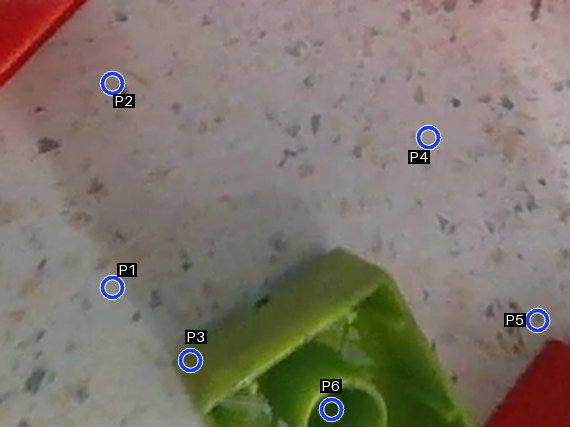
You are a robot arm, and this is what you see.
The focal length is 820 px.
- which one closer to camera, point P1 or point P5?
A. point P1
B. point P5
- A.
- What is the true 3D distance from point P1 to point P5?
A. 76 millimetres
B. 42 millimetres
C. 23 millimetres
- A.
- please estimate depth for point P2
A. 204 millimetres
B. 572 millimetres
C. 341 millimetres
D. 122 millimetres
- D.
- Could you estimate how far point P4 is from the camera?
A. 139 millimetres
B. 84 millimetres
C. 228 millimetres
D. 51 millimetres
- A.
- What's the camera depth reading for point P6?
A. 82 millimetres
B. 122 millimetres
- B.
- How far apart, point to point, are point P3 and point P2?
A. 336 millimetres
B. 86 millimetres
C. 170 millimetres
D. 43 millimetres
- D.
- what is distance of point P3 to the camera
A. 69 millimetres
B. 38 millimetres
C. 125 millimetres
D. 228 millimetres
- C.
